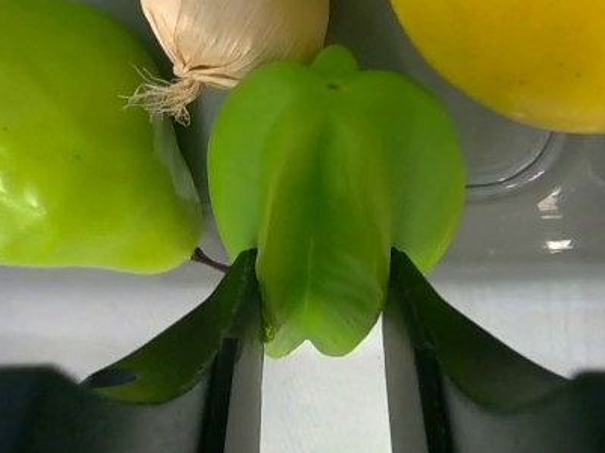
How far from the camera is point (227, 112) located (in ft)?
0.450

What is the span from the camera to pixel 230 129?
0.448 ft

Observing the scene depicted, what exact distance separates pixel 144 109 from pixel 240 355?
0.095m

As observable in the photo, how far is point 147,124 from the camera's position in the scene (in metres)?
0.160

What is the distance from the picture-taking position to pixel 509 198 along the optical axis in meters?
0.167

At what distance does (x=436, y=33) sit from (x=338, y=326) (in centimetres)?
7.0

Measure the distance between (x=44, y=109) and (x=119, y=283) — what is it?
0.108 metres

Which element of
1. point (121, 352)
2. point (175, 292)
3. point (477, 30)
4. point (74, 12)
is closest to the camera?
point (477, 30)

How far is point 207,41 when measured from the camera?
0.424 feet

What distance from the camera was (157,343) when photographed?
92 millimetres

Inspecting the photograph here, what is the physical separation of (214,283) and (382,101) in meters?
0.115

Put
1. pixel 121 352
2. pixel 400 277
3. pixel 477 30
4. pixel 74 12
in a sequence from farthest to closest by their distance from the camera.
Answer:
pixel 121 352 > pixel 74 12 > pixel 400 277 > pixel 477 30

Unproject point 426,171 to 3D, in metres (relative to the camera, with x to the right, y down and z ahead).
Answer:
(0.029, -0.013, 0.135)

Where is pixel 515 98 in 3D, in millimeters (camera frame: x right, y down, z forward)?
(35, -21, 95)

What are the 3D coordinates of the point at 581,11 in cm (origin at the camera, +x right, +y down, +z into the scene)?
(3.8, -2.9, 7.7)

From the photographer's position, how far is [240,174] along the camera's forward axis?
5.39 inches

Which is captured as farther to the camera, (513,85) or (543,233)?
(543,233)

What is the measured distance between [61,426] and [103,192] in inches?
4.81

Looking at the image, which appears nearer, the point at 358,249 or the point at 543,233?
the point at 358,249

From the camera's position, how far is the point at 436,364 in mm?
79

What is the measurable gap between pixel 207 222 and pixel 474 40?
131 millimetres

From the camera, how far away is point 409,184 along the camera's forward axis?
0.134m

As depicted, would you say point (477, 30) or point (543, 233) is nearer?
point (477, 30)
